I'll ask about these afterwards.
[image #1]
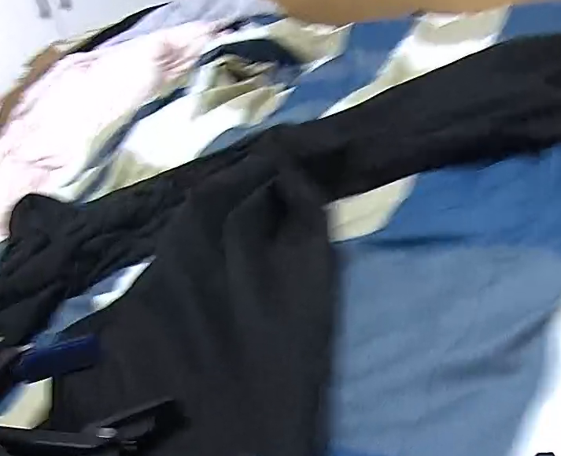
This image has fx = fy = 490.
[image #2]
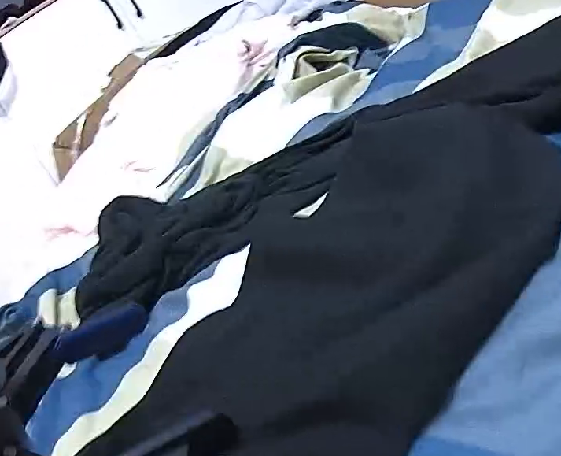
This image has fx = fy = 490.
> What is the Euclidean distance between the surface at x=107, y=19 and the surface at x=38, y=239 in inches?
~33.1 in
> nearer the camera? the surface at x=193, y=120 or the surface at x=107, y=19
That's the surface at x=193, y=120.
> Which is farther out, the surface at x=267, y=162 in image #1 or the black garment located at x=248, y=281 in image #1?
The surface at x=267, y=162 in image #1, it's more distant.
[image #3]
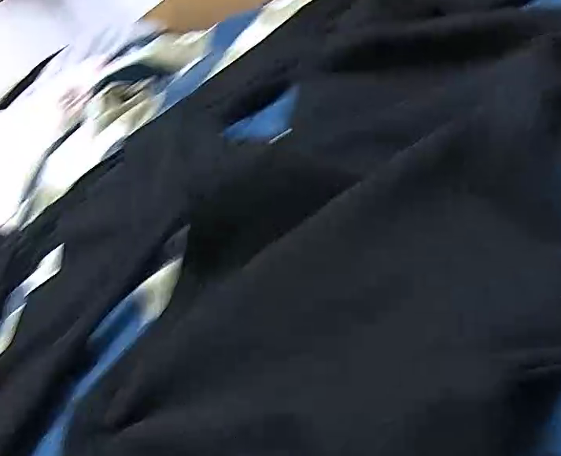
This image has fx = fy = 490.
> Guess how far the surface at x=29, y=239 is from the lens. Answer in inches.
It's 25.2 in away.
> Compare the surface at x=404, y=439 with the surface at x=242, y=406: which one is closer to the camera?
The closer one is the surface at x=404, y=439.
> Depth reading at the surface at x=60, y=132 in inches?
I'd estimate 41.2 in.
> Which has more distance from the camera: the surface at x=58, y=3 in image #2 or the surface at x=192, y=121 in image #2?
The surface at x=58, y=3 in image #2 lies farther out.
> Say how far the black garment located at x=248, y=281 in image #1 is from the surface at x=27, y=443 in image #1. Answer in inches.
6.9 in or so.
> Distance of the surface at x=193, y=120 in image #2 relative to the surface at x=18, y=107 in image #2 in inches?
approx 30.6 in
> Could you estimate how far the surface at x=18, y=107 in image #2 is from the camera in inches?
The camera is 46.3 in from the surface at x=18, y=107 in image #2.
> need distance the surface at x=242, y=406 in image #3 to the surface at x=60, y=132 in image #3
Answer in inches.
Approximately 41.2 in.
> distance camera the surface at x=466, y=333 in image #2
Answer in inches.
It's roughly 7.5 in from the lens.
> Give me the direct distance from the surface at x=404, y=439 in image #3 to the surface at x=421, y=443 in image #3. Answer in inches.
Just about 0.2 in.
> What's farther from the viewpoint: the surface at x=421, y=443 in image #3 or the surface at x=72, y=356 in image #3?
The surface at x=72, y=356 in image #3, it's more distant.
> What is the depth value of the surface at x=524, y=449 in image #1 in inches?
Looks like 5.9 in.
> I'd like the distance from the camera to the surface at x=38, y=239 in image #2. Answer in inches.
About 32.2 in from the camera.
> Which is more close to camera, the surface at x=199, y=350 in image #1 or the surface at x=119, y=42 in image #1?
The surface at x=199, y=350 in image #1, it seems.
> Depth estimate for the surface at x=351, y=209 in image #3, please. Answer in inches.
Around 8.2 in.
